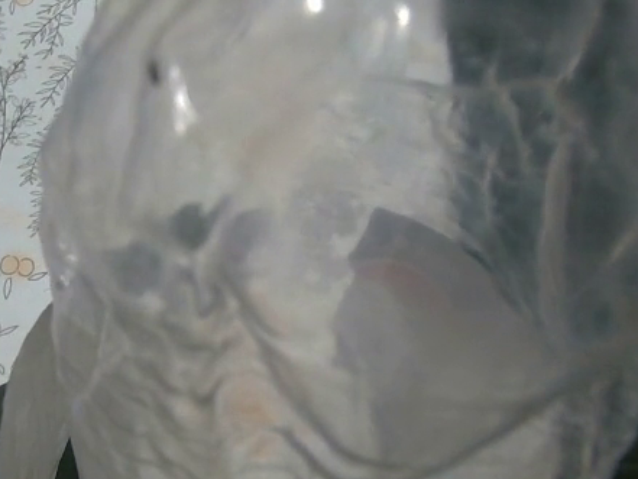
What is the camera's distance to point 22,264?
264 mm

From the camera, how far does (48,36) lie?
29.8cm

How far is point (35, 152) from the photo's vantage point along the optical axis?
11.02 inches

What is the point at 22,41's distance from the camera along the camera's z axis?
0.294 metres

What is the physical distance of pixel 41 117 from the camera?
28.5cm

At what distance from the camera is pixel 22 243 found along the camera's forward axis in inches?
10.51
